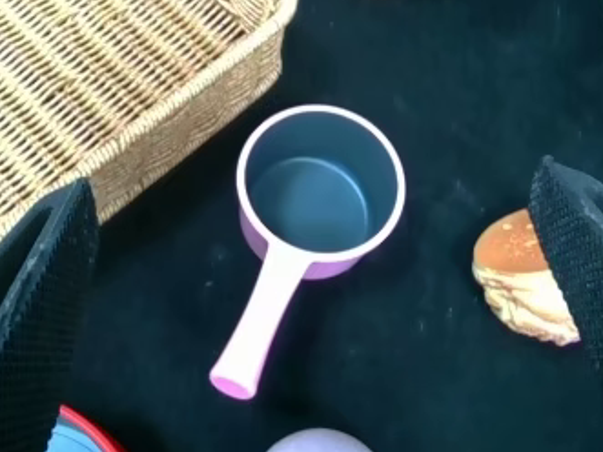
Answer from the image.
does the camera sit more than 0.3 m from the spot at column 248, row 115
Yes

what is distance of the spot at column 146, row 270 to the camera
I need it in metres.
0.325

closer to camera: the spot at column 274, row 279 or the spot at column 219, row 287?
spot at column 274, row 279

